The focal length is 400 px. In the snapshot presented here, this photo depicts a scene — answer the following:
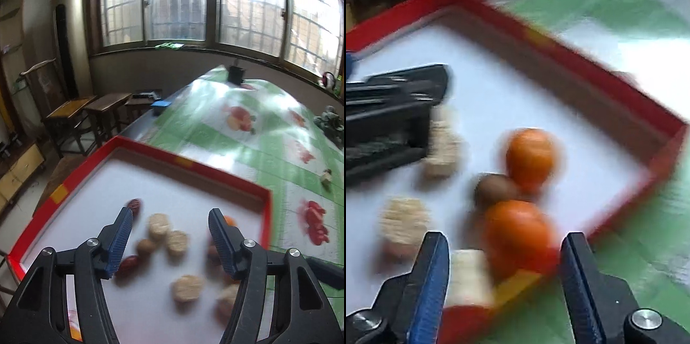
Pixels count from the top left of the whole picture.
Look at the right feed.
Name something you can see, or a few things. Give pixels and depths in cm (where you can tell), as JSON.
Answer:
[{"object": "brown kiwi", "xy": [495, 188], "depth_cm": 19.5}, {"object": "red-rimmed white tray", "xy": [654, 150]}]

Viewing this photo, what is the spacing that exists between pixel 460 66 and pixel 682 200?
0.19 metres

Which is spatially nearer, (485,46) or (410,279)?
(410,279)

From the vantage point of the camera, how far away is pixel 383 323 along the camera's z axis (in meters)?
0.08

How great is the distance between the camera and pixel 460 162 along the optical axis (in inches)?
8.84

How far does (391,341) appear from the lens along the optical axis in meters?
0.07

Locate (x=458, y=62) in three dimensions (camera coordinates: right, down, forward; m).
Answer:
(-0.046, -0.086, 0.299)

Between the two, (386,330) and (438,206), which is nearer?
(386,330)

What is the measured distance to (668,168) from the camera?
8.07 inches

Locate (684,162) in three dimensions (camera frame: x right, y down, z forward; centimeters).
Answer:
(10.1, -0.5, 22.7)

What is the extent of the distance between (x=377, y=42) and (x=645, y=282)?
290mm

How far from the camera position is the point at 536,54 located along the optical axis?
289mm

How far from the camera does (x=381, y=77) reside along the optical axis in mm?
142

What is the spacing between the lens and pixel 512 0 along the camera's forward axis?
34.8cm

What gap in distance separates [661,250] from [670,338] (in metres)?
0.13

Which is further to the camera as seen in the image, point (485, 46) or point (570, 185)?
point (485, 46)

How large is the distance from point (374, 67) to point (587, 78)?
0.18 m

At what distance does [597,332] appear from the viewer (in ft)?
0.26
